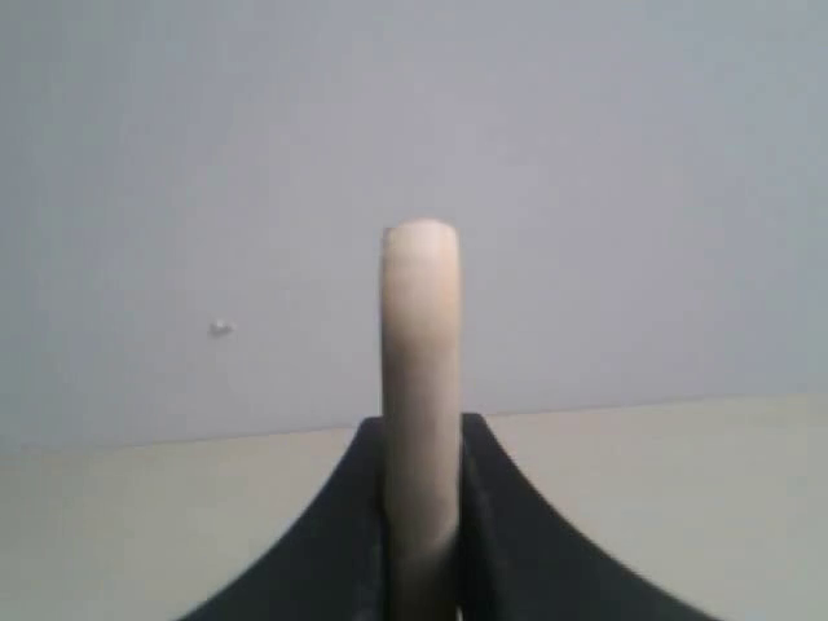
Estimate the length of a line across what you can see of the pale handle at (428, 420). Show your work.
Real size: about 1.1 cm
Edge pixels: (382, 420), (460, 420)
Size in pixels = 460 - 382 = 78 px
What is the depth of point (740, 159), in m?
0.43
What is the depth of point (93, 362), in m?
0.70
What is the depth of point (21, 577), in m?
0.54
